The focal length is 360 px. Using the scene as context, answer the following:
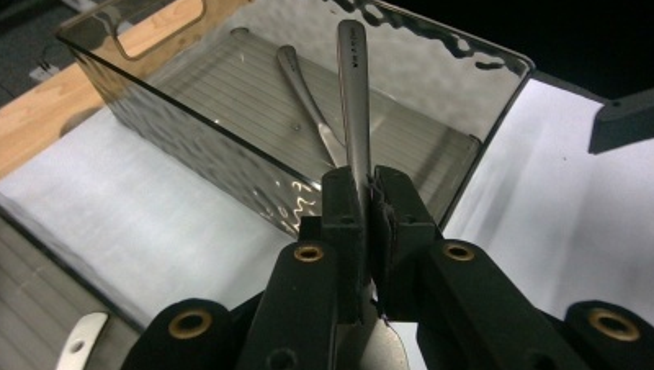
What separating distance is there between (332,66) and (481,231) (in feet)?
0.606

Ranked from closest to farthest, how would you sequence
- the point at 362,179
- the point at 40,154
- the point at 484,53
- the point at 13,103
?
the point at 362,179
the point at 484,53
the point at 40,154
the point at 13,103

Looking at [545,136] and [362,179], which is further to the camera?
[545,136]

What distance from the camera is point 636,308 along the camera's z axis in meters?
0.209

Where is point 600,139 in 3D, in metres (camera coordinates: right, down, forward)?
(0.129, -0.021, 0.165)

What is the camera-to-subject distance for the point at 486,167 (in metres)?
0.266

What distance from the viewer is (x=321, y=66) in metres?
0.320

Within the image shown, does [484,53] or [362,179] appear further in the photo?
[484,53]

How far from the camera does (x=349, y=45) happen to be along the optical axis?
0.383ft

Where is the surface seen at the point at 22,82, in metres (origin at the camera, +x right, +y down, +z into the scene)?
(-0.988, -0.331, 1.148)

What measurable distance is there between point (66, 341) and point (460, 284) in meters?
0.221

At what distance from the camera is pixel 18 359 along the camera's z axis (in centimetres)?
18.7

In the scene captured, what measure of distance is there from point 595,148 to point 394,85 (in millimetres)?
154

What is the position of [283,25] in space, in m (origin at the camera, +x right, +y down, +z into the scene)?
(-0.039, -0.142, 0.316)

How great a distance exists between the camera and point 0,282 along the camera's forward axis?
0.209m

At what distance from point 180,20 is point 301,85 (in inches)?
5.78

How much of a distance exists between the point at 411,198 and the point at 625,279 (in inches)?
8.69

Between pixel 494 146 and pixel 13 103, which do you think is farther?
pixel 13 103

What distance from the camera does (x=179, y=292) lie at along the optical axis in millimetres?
210

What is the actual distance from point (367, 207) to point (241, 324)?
46 millimetres

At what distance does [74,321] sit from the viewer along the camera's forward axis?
19.7 cm

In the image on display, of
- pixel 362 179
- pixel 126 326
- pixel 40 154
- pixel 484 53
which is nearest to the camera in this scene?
pixel 362 179

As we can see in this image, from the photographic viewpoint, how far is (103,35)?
0.249m
